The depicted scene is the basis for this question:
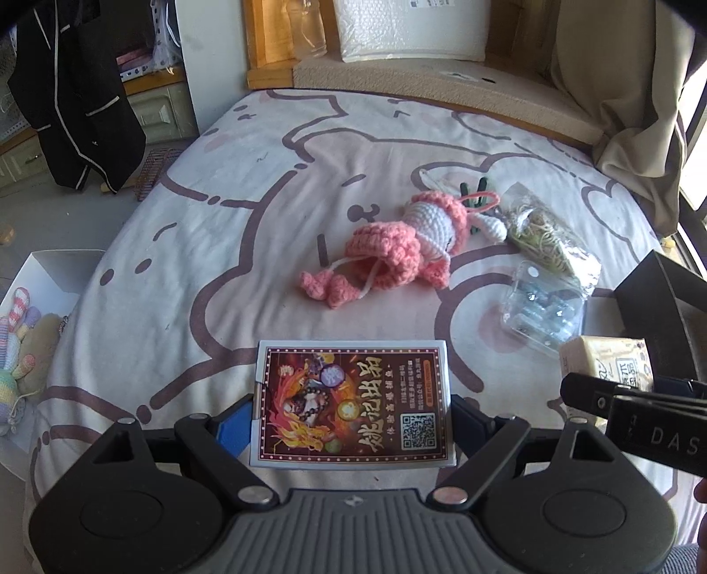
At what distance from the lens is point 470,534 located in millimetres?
47

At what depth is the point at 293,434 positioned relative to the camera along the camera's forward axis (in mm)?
125

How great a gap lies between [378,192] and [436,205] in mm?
94

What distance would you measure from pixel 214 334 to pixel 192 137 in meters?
0.619

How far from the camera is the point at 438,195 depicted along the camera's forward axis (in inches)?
8.89

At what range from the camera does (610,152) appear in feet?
1.254

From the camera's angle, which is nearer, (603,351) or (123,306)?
(603,351)

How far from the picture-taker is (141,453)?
0.068 m

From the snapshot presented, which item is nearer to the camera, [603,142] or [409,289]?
[409,289]

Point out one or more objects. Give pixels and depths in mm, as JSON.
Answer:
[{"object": "bed sheet", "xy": [212, 247], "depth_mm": 261}]

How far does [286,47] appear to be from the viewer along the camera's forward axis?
0.429 m

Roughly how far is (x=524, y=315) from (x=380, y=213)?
0.154 m

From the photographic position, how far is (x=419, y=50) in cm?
45.6

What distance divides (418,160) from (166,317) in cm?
30.5

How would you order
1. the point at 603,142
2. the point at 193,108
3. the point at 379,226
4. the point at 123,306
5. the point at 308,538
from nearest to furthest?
the point at 308,538, the point at 379,226, the point at 123,306, the point at 603,142, the point at 193,108

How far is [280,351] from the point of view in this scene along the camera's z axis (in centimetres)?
14.0

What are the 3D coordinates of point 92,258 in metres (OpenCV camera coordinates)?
(-0.366, -0.088, 0.350)

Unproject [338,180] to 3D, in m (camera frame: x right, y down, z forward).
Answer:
(-0.013, -0.141, 0.308)
